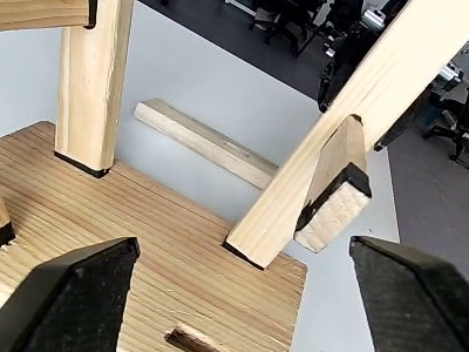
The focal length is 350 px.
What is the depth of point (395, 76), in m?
0.183
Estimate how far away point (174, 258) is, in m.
0.223
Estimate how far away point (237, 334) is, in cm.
20.4
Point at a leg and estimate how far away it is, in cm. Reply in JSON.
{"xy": [362, 107], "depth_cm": 19.2}
